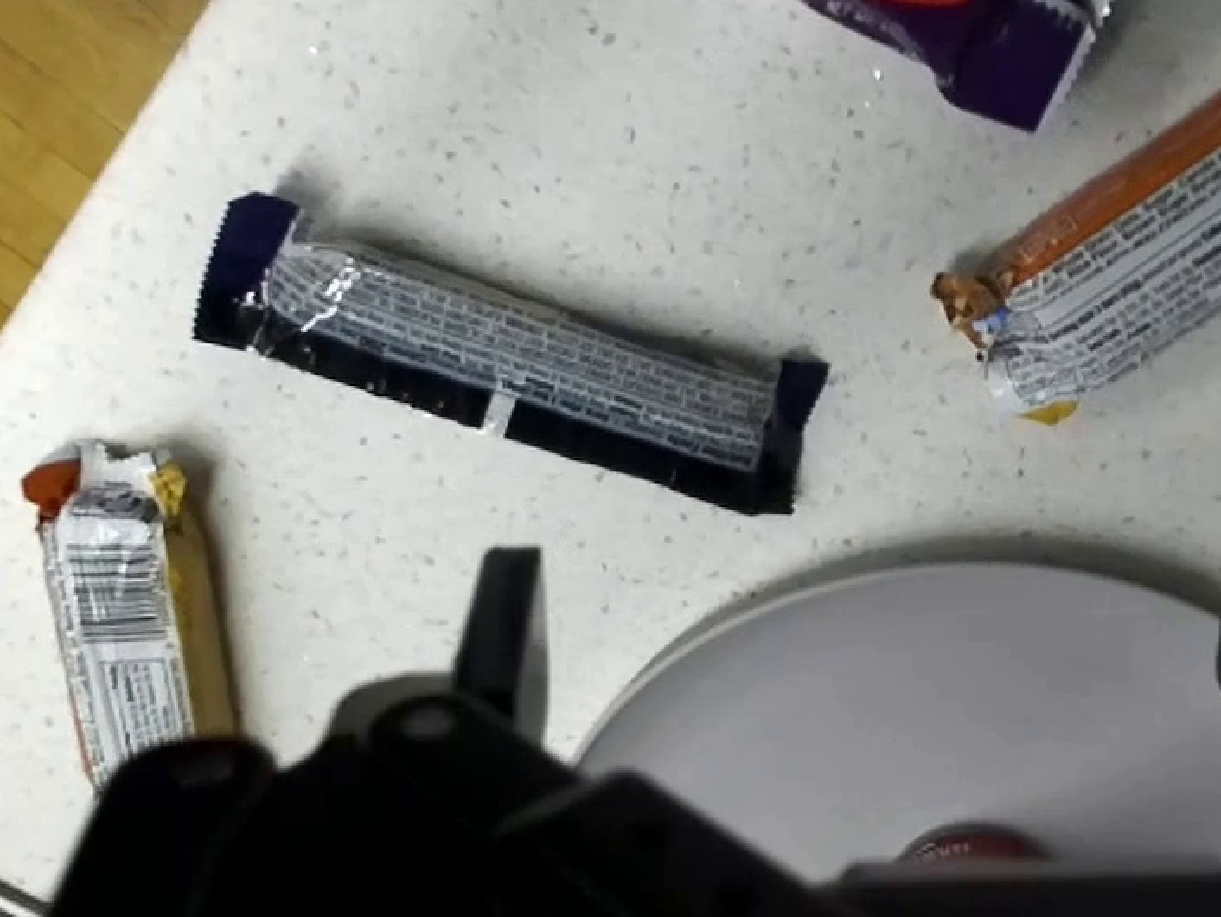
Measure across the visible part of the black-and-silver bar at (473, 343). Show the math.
Actual size ≈ 16.0 cm
Endpoints: (208, 264), (801, 442)
Apparent size = sqrt((801 - 208)^2 + (442 - 264)^2) = 619 px
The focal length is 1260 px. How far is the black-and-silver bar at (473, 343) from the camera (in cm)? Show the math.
Depth = focal length * actual size / apparent size = 1260 * 16.0 / 619 = 32.6 cm
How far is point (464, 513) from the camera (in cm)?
36.3
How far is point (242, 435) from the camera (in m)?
0.355
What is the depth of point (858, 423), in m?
0.343
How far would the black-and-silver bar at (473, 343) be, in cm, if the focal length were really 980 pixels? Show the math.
Depth = focal length * actual size / apparent size = 980 * 16.0 / 619 = 25.3 cm
